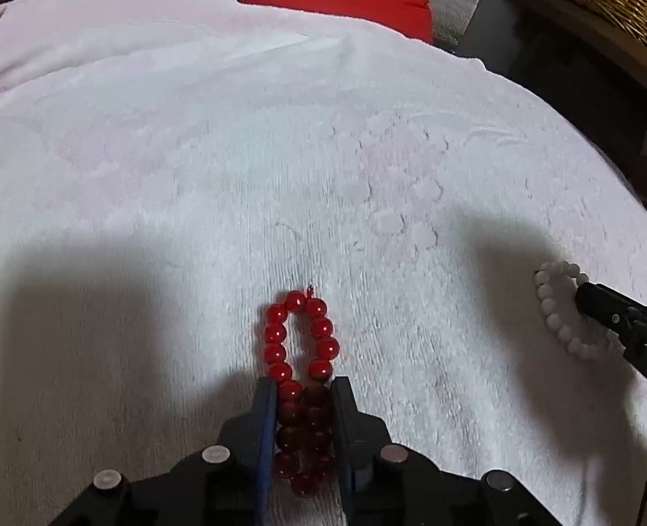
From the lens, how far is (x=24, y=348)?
0.10 meters

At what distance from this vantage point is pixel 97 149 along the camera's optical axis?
0.17 m

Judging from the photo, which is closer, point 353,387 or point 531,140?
point 353,387

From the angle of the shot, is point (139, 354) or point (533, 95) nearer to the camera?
point (139, 354)

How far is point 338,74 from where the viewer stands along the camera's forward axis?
29.8 cm

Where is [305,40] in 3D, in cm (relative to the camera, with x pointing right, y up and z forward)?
(-1.7, 27.0, 36.3)

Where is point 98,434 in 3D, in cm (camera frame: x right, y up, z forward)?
(-7.7, -5.7, 9.2)

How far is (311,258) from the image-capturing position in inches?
6.26

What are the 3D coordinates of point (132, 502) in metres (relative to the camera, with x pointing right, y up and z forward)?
(-0.040, -0.050, 0.053)

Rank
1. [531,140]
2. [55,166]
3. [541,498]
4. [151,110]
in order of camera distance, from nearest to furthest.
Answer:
1. [541,498]
2. [55,166]
3. [151,110]
4. [531,140]

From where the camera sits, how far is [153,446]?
9.6cm

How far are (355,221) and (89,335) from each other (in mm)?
134

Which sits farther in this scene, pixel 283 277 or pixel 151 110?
pixel 151 110

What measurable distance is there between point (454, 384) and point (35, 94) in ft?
1.33

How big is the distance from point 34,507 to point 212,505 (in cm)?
8.3

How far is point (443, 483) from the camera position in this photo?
0.06m

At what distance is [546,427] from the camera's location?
0.423 ft

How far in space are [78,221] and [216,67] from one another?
0.20 meters

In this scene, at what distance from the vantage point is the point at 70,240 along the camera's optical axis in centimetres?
13.4

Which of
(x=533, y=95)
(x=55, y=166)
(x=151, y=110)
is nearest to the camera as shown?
(x=55, y=166)

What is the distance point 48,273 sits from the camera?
0.12 metres

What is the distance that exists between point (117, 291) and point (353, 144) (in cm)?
16.4

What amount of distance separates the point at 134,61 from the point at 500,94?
47.9 centimetres
